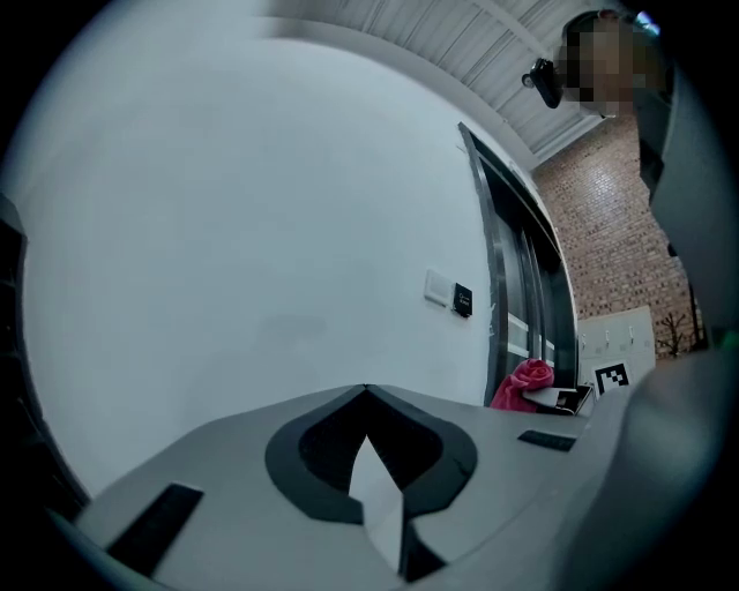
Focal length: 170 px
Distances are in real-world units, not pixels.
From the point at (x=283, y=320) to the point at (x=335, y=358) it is 122mm.
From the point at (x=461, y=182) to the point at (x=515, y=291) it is 888mm.
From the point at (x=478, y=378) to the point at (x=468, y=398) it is 76mm.
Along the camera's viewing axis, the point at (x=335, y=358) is 323mm out.
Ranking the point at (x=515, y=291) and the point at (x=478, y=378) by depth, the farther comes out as the point at (x=515, y=291).
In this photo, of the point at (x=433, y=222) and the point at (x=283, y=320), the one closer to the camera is the point at (x=283, y=320).
